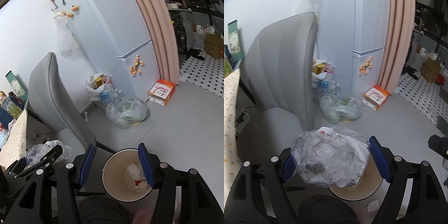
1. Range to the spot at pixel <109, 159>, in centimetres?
45.2
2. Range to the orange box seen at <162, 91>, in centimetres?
96.9
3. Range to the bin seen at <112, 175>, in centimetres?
47.5
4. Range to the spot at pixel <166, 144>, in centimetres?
74.7
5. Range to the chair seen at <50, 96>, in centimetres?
32.8
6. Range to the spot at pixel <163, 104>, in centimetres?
98.9
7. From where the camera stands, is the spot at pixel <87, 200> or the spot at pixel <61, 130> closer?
spot at pixel <87, 200>
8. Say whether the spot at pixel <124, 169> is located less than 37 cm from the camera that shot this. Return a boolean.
False
